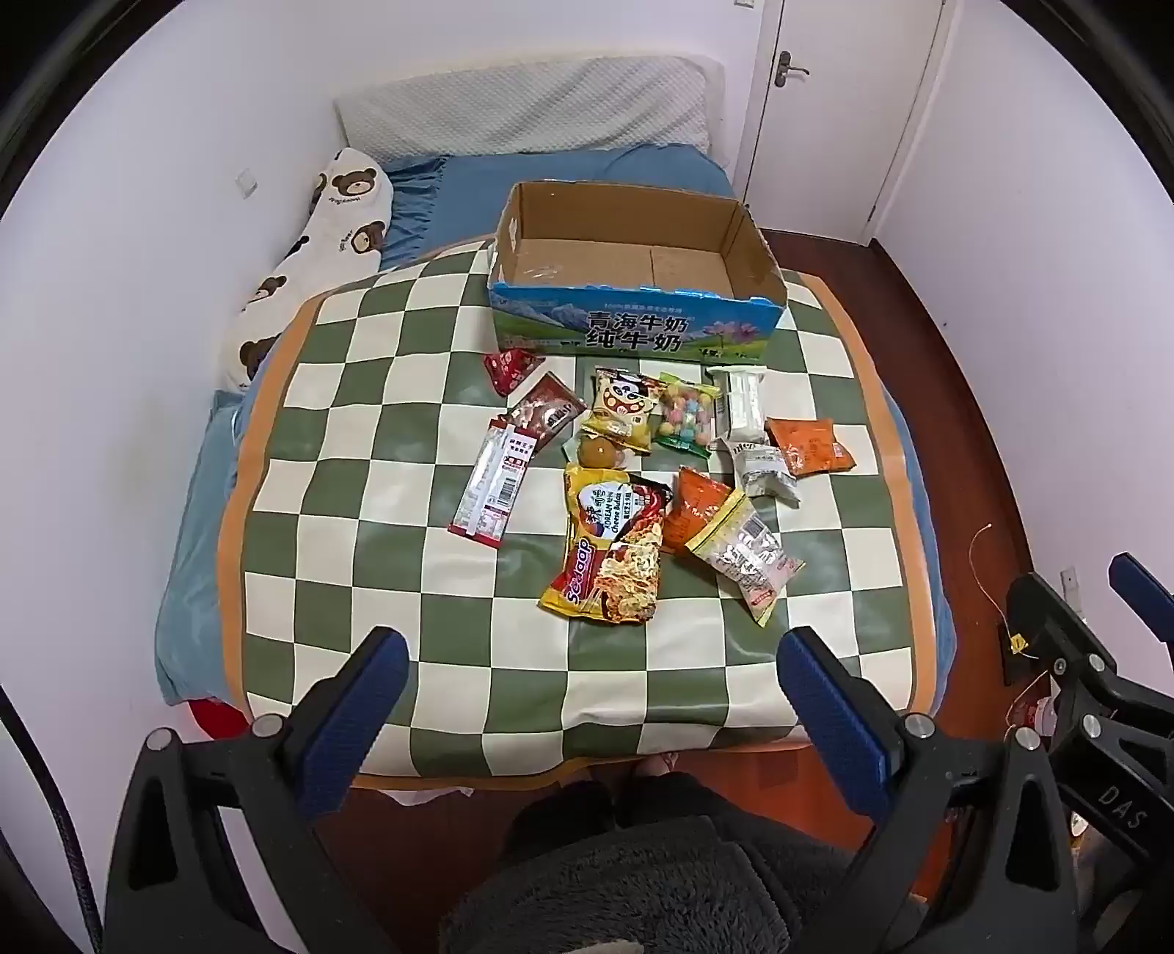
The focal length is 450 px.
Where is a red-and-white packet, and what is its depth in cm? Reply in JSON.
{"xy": [507, 448], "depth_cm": 48.7}
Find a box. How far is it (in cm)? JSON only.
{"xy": [596, 266], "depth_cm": 58.5}
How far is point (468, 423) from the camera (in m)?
0.497
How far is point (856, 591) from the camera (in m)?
0.435
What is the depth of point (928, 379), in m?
1.499
